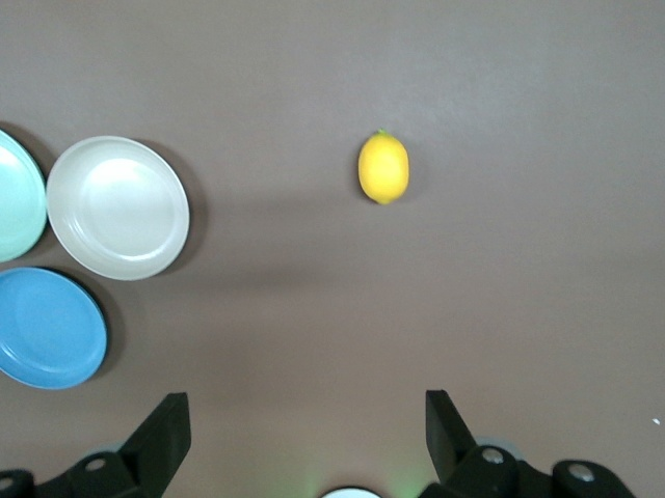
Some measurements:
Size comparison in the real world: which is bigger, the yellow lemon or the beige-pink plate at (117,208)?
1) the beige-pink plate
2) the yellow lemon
1) the beige-pink plate

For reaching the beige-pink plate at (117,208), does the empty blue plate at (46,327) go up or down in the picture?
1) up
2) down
1) up

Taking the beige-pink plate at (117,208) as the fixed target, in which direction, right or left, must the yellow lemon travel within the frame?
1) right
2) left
2) left

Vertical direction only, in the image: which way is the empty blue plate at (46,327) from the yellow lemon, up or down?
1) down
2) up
1) down

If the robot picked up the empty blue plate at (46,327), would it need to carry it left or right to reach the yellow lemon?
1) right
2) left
1) right

